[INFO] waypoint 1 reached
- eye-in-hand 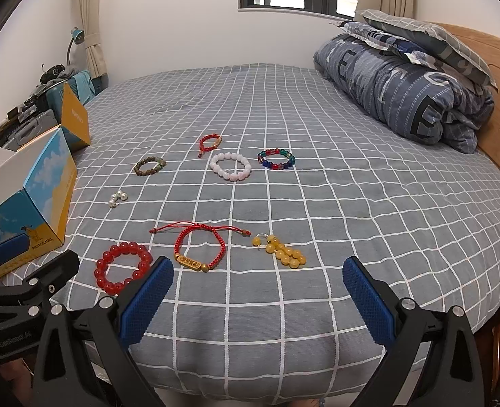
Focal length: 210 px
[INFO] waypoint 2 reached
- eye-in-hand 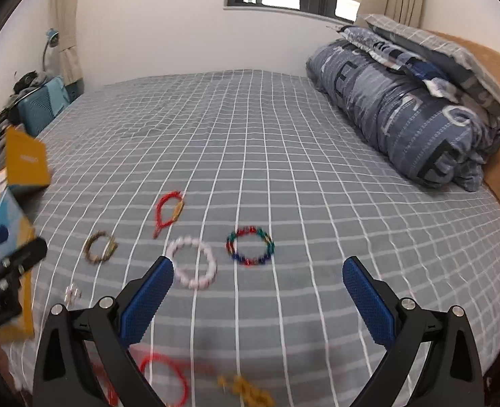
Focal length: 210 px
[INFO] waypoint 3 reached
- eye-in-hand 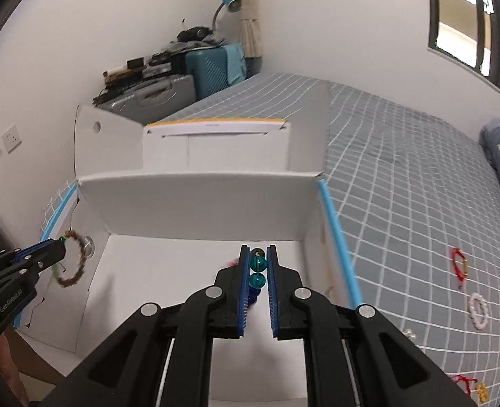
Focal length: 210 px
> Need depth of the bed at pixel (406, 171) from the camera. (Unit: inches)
The bed at pixel (406, 171) sits about 18.3 inches away.
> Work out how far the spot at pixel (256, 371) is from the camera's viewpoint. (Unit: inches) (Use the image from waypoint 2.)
6.4 inches.
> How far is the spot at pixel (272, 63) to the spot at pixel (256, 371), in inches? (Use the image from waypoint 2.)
Roughly 46.6 inches.
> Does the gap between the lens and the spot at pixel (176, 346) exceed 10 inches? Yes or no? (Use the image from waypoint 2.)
no
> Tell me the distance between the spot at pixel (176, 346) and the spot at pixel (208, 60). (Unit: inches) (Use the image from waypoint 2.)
~45.9 inches
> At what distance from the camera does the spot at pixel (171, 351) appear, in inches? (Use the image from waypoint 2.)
Its depth is about 6.7 inches.
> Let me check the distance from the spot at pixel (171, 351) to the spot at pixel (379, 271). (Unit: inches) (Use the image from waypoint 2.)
~11.3 inches
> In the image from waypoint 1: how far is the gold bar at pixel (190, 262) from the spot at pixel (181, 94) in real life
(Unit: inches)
Approximately 33.5 inches.
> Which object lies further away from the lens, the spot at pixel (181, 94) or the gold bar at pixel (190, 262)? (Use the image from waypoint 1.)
My answer is the spot at pixel (181, 94).
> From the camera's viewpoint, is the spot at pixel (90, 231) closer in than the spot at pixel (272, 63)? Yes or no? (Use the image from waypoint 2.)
yes
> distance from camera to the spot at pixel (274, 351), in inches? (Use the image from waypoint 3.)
The spot at pixel (274, 351) sits about 7.4 inches away.
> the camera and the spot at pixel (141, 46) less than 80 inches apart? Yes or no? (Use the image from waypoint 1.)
yes
